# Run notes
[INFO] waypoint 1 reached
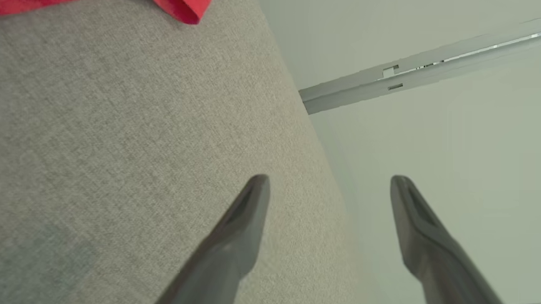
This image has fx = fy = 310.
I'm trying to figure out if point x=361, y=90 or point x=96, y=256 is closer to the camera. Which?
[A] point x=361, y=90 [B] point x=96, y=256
B
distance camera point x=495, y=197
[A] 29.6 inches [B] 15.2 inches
A
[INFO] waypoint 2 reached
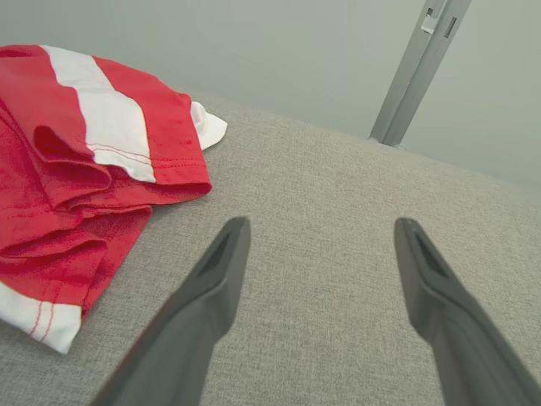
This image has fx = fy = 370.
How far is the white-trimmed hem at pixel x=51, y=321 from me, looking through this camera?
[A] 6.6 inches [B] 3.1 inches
A
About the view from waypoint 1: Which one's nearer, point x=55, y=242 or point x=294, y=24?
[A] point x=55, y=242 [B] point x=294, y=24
A
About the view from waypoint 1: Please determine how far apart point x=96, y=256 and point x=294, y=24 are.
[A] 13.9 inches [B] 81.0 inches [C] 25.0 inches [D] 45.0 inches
C
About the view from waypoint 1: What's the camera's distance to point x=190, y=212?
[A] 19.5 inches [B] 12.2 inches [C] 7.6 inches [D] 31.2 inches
C
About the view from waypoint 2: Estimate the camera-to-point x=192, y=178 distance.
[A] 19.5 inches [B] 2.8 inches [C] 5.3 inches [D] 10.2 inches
D
